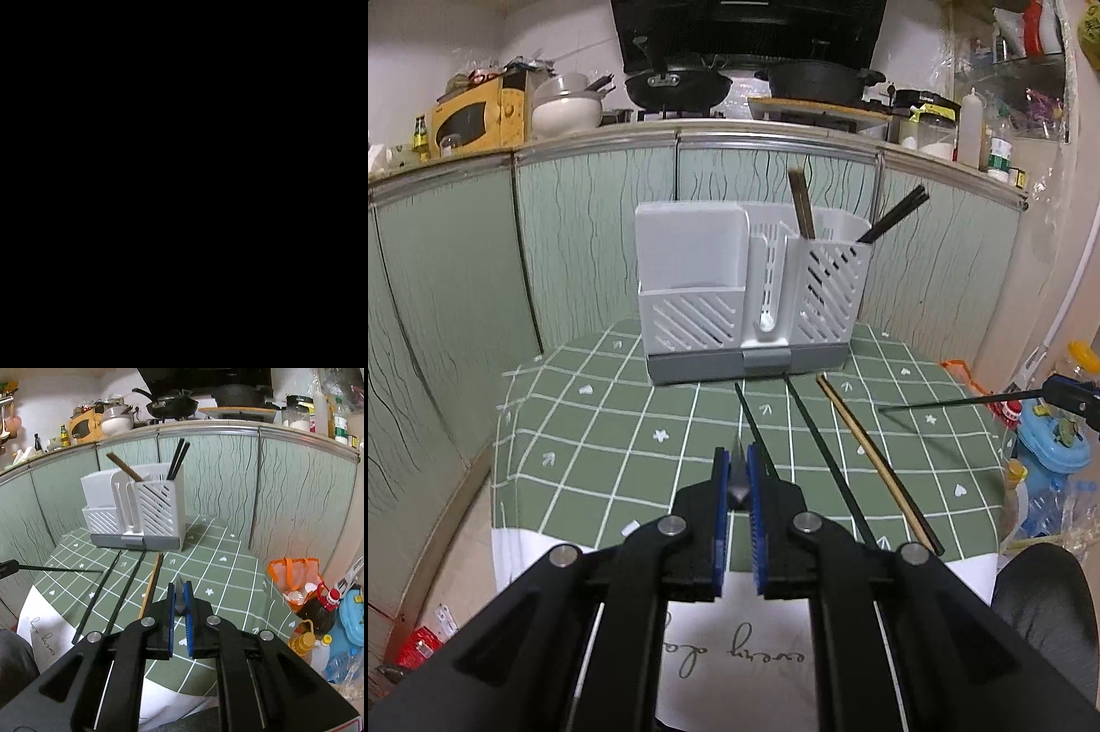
Find the depth of the orange bag seen at [294, 575]. Tell me briefly. About 572 millimetres from the camera.
How far does the camera sit from the white slotted utensil holder seen at [134, 514]? Tell me briefly. Somewhere near 350 millimetres.
Which is at less depth: the point at [191, 485] or the point at [172, 513]? Tell me briefly. The point at [172, 513] is closest.
Distance from camera: which is greater, the point at [80, 453] or the point at [42, 602]? Tell me briefly. My answer is the point at [80, 453].
Seen from the camera, which is farther off, the point at [142, 405] or the point at [207, 590]? Tell me briefly. The point at [142, 405] is the more distant one.
